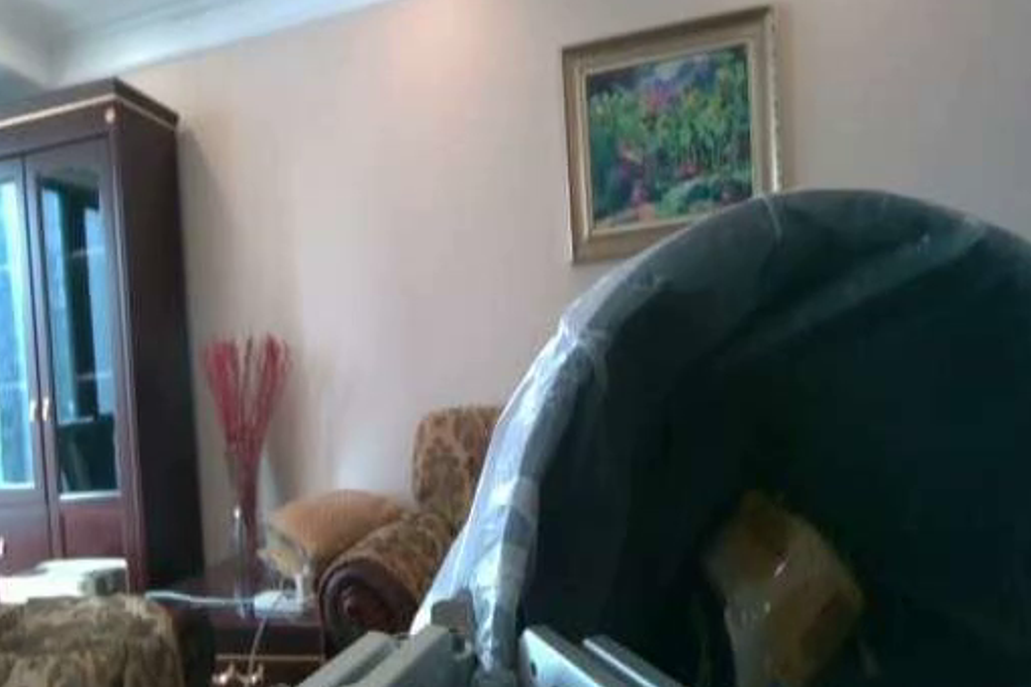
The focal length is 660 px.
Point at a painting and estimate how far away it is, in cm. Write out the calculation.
Location: (672, 108)
Endpoints: (569, 140), (777, 130)
Apparent span = √((777 - 569)² + (140 - 130)²) = 208 px
Physical span ≈ 77.3 cm
Distance = focal length · physical span / apparent span = 660 · 77.3 / 208 = 245.3 cm
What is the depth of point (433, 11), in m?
2.790
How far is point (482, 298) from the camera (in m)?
2.763
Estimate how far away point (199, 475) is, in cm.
309.5
